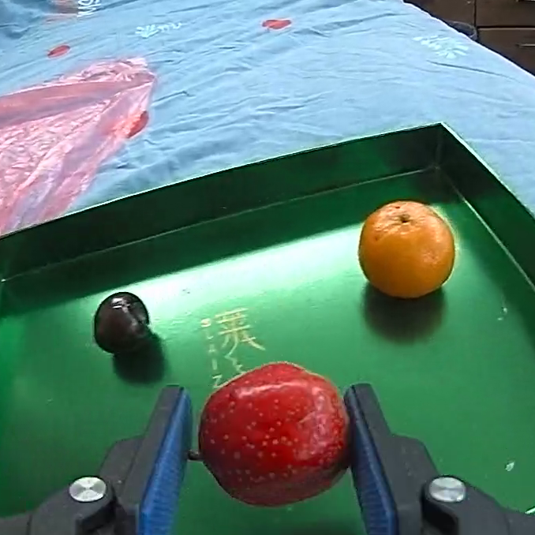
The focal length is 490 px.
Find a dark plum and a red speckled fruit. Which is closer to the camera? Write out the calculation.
Dark plum: at (123, 323), depth ~ 21.1 cm
Red speckled fruit: at (273, 433), depth ~ 9.6 cm
Depths: 9.6 < 21.1
Closer to the camera: red speckled fruit
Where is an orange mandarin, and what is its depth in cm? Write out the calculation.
Pixel: (407, 249)
Edge pixels: (357, 250), (456, 250)
Apparent size = 456 - 357 = 99 px
True size ~ 4.4 cm
Distance = focal length * true size / apparent size = 490 * 4.4 / 99 = 21.8 cm
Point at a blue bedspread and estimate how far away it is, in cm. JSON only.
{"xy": [202, 3], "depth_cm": 76.4}
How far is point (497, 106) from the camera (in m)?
0.341
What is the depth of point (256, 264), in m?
0.255
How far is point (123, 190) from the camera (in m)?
0.320
